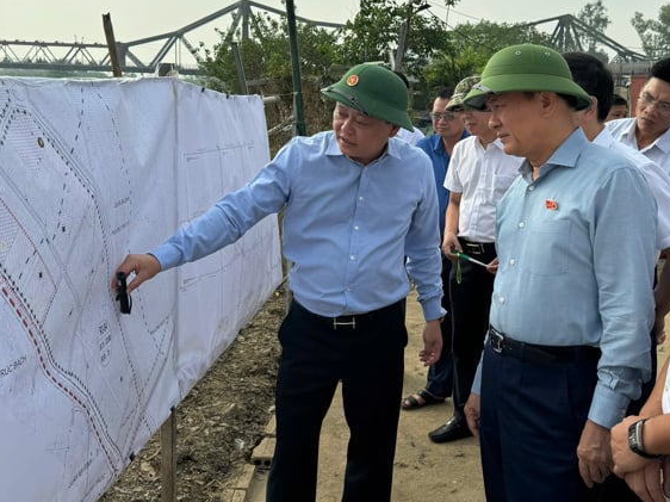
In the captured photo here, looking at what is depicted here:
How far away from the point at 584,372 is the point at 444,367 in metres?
2.67

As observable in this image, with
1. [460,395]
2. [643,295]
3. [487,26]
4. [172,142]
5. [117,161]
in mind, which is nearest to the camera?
[643,295]

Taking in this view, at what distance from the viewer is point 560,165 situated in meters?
1.95

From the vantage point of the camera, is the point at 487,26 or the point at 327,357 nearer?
the point at 327,357

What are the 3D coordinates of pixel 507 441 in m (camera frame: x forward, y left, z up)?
(2.08, -0.52, -0.57)

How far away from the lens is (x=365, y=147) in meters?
2.54

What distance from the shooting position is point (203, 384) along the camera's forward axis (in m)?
4.68

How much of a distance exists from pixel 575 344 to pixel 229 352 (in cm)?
365

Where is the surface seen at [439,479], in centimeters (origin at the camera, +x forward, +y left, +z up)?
(372, -56, -121)

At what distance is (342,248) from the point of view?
259 cm

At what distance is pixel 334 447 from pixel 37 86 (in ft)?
9.06

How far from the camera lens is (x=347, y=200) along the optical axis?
261cm

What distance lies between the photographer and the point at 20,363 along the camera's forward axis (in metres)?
1.87

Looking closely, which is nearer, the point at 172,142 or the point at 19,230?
the point at 19,230

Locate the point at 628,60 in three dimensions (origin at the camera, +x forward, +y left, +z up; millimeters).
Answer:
(29972, -13717, 8873)

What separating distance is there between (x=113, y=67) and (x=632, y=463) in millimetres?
3571

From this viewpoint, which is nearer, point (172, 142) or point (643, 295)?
point (643, 295)

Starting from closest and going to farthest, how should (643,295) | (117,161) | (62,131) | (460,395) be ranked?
(643,295) → (62,131) → (117,161) → (460,395)

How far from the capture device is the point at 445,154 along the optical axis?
4794 mm

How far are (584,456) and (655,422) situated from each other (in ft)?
1.16

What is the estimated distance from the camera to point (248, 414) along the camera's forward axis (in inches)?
170

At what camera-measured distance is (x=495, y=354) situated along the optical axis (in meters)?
2.12

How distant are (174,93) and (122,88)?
0.61m
